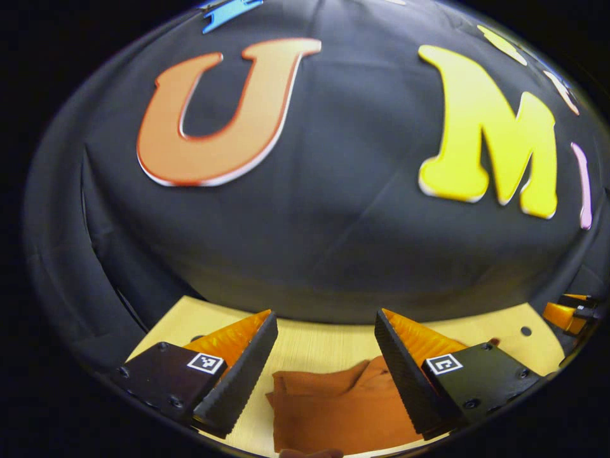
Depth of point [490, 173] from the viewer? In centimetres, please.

Seen from the camera, point [490, 173] lies at a depth of 21.0 cm.

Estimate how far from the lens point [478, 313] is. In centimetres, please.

Point [478, 313] lies at roughly 35.3 cm from the camera.

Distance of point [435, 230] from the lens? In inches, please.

In camera coordinates, point [435, 230] has a depth of 10.2 in.

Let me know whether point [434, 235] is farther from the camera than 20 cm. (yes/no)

Yes.

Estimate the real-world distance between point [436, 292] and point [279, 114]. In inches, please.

Measured in 3D, the distance from point [436, 292] to point [279, 114] is 17.1 in.

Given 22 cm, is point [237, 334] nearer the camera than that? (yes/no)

Yes.

